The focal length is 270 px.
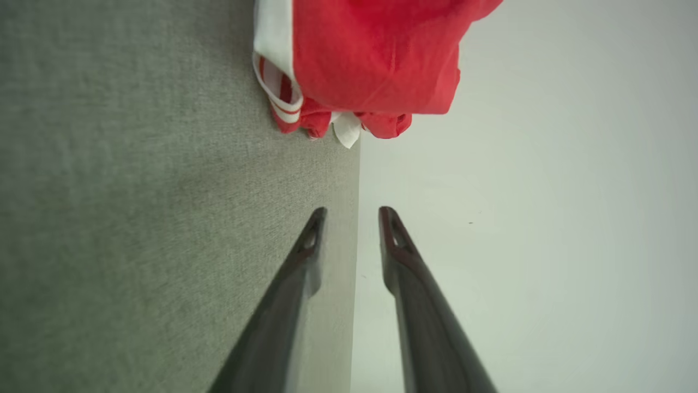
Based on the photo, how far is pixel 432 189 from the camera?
1.582 feet

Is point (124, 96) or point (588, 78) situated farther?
point (588, 78)

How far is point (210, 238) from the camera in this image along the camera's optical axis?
0.125 metres

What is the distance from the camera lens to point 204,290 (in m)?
0.126

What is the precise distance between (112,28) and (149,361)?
119mm

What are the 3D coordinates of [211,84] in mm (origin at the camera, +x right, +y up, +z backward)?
(-58, 44, -113)

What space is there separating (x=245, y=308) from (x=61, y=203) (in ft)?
0.375

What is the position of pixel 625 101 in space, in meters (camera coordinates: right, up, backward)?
(0.431, 0.133, -0.391)

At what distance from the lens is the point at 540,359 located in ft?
1.530

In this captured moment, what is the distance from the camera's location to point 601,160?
406 mm

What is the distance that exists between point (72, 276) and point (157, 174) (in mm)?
39

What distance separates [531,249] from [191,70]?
0.526 metres

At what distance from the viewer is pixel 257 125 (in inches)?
5.79

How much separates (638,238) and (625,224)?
38 mm

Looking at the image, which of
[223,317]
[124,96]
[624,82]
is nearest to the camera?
[124,96]

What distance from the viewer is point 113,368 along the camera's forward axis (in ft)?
0.289

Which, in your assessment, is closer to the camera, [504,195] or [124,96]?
[124,96]

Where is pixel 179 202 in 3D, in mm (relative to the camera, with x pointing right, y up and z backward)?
(-67, -6, -106)

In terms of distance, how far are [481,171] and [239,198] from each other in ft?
1.386

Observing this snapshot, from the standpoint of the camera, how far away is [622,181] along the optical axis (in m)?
0.407

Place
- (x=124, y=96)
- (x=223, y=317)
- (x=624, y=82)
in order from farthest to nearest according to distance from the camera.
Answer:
(x=624, y=82), (x=223, y=317), (x=124, y=96)

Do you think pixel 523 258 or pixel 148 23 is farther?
pixel 523 258

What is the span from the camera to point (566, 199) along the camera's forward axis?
0.421 m
